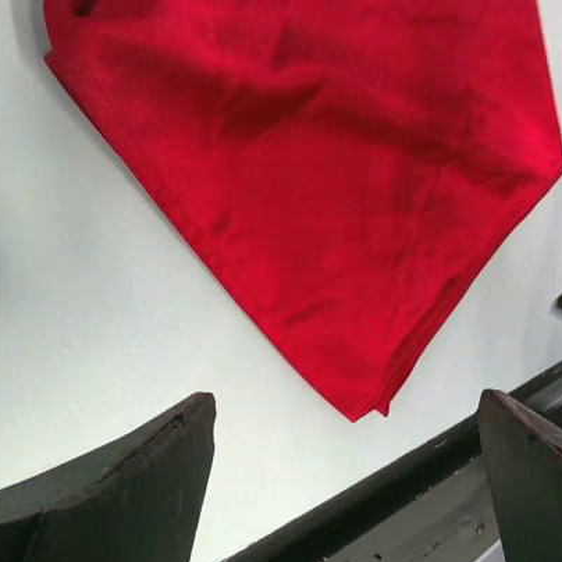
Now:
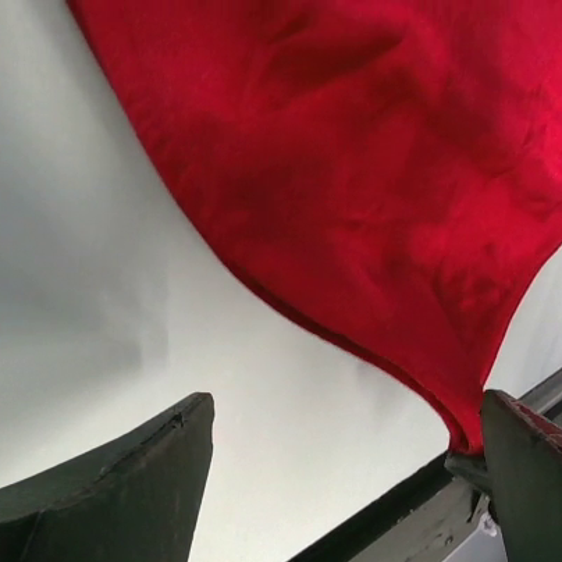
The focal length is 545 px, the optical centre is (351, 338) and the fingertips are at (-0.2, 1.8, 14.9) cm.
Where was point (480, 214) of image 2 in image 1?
[441, 198]
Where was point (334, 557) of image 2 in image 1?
[356, 520]
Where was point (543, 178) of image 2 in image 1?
[494, 157]
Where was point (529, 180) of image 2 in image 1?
[480, 161]
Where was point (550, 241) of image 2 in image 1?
[518, 208]
